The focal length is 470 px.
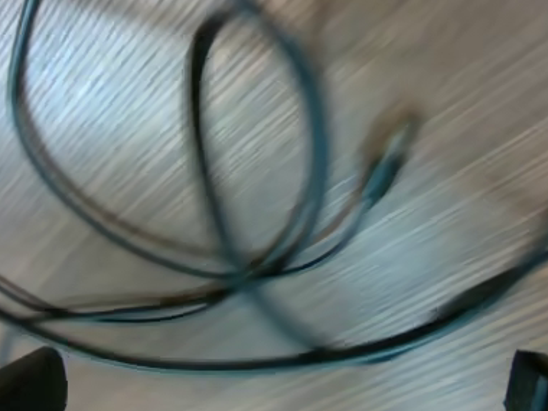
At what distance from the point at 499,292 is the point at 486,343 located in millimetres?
39

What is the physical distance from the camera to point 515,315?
220 mm

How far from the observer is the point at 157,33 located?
160mm

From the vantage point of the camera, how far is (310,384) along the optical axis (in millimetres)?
272

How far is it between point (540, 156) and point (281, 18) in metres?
0.107

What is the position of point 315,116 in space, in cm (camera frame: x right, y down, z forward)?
(1.5, -3.3, 17.1)

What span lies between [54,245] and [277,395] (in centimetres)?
15.4

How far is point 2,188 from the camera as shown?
209 millimetres

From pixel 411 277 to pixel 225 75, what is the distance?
0.122 m

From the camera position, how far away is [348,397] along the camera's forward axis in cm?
27.5

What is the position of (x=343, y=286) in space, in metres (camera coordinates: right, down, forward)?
(0.033, 0.038, 0.221)

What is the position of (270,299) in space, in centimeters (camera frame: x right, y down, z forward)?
(-0.1, 4.6, 23.2)

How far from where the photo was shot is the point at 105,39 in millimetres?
163

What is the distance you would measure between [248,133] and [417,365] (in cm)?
16.1

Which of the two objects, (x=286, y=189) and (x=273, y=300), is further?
(x=273, y=300)

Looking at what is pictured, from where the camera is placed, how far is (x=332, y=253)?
210 millimetres

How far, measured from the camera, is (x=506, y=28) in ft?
0.476

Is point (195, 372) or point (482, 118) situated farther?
point (195, 372)

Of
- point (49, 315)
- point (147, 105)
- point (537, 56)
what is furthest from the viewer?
point (49, 315)

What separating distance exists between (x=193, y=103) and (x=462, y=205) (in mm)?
113

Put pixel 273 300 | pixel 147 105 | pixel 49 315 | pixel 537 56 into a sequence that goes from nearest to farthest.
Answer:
pixel 537 56, pixel 147 105, pixel 273 300, pixel 49 315

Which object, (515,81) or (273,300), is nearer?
(515,81)

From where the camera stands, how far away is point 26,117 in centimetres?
18.6
